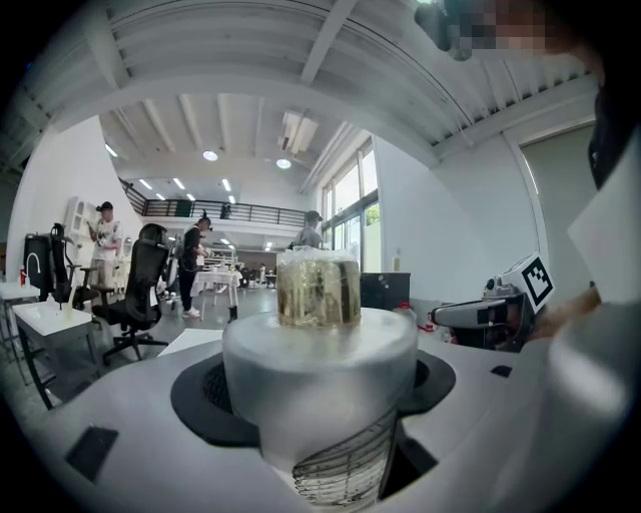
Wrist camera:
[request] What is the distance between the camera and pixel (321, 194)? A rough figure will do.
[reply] 624cm
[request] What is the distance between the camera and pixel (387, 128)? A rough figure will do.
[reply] 124cm
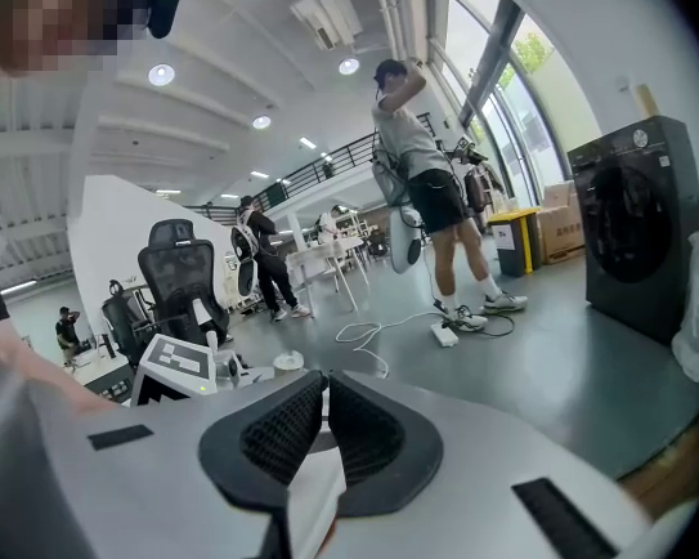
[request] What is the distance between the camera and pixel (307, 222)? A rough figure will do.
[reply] 695cm
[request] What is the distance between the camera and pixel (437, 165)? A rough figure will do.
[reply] 87cm
